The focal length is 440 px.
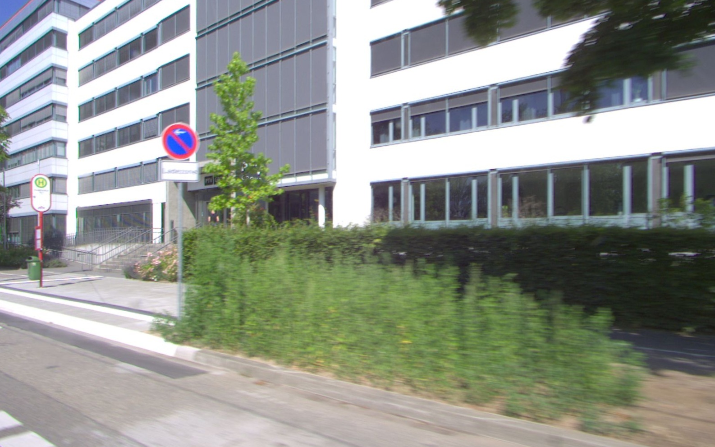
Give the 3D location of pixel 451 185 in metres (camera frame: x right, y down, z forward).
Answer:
(4.55, -1.77, 21.46)

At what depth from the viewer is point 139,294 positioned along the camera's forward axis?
40.9ft

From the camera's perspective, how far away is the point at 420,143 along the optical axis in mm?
18803

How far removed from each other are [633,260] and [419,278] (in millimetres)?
3965

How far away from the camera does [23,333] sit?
7808 millimetres

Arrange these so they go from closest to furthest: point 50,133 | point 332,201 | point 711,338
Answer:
point 711,338
point 332,201
point 50,133

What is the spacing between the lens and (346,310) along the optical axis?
5404 millimetres

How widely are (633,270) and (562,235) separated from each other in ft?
4.03

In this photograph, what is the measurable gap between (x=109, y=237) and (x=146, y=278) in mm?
12581

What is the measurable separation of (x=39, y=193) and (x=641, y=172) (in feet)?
64.5

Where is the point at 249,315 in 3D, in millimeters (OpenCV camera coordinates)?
(-1436, 1172, 5832)

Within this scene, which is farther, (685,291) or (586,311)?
(586,311)

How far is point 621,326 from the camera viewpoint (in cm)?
738

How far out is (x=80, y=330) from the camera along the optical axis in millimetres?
8211

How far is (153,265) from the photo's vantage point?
16542 mm

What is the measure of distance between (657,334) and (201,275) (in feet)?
23.9

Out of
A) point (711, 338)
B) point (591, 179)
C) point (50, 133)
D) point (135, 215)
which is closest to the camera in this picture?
point (711, 338)

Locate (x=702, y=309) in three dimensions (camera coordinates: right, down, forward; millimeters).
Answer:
(5239, 1251, 6683)

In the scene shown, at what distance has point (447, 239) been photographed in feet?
30.3

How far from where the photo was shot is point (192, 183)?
26.4 metres

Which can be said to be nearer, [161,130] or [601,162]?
[161,130]

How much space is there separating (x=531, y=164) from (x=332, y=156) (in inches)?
374
